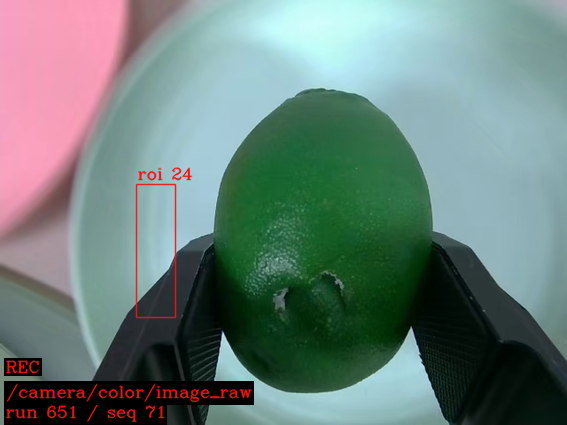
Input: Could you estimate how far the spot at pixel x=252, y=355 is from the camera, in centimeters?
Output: 7.7 centimeters
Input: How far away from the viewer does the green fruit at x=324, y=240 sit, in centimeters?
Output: 6.7 centimeters
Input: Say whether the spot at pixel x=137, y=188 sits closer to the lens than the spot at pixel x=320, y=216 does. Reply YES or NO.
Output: NO
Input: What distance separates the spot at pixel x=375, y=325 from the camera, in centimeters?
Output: 7.1 centimeters
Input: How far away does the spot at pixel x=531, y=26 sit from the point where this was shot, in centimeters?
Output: 12.4 centimeters
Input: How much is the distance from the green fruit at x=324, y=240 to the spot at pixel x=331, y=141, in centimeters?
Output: 2.1 centimeters
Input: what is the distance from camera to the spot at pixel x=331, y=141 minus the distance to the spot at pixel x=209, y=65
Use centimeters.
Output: -6.7 centimeters
